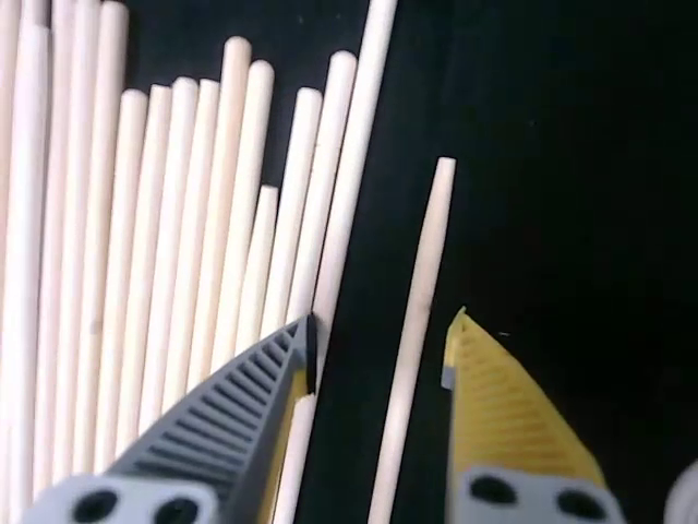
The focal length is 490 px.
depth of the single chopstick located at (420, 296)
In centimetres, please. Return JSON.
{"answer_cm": 12.5}
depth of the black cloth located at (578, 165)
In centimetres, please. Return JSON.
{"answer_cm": 11.4}
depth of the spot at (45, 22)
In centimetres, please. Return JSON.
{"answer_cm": 12.4}
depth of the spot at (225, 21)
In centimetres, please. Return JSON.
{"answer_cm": 11.8}
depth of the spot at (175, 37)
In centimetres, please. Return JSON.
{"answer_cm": 12.1}
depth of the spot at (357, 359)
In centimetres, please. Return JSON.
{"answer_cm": 13.2}
